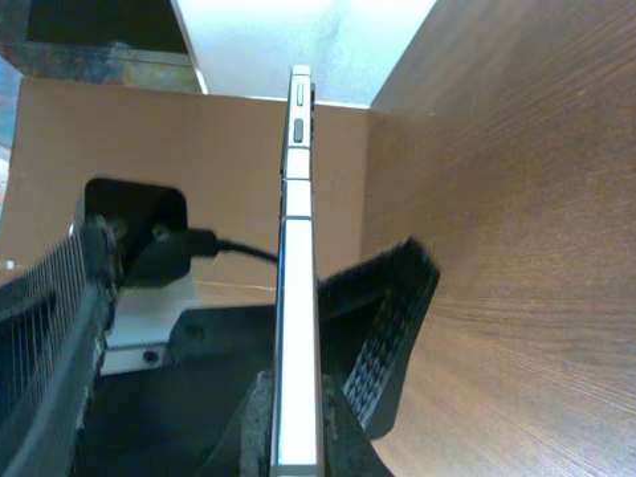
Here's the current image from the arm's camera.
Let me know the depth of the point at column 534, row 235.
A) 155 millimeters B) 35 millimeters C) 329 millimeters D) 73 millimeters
C
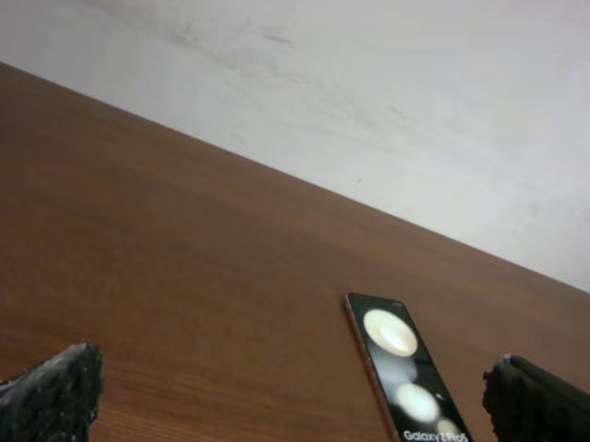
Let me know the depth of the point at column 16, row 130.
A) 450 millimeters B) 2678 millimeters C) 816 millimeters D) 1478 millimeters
A
